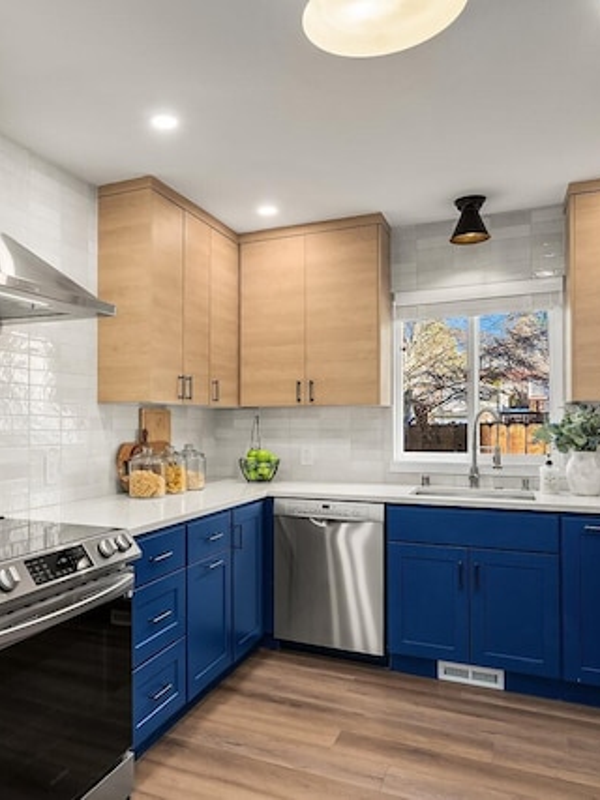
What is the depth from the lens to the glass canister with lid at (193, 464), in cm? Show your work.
Edge pixels: (192, 444), (197, 490)
Actual span across the line of sight ≈ 27.3 cm
Apparent span = sqrt((197 - 192)^2 + (490 - 444)^2) = 46 px
Focal length ≈ 660 px
Depth = focal length * actual span / apparent span = 660 * 27.3 / 46 = 391.7 cm
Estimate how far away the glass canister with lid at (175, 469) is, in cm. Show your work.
Edge pixels: (171, 445), (175, 494)
Actual span across the line of sight ≈ 27.0 cm
Apparent span = sqrt((175 - 171)^2 + (494 - 445)^2) = 49 px
Depth = focal length * actual span / apparent span = 660 * 27.0 / 49 = 363.7 cm
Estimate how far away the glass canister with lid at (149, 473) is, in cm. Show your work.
Edge pixels: (147, 447), (147, 498)
Actual span across the line of sight ≈ 26.3 cm
Apparent span = 498 - 447 = 51 px
Depth = focal length * actual span / apparent span = 660 * 26.3 / 51 = 340.4 cm
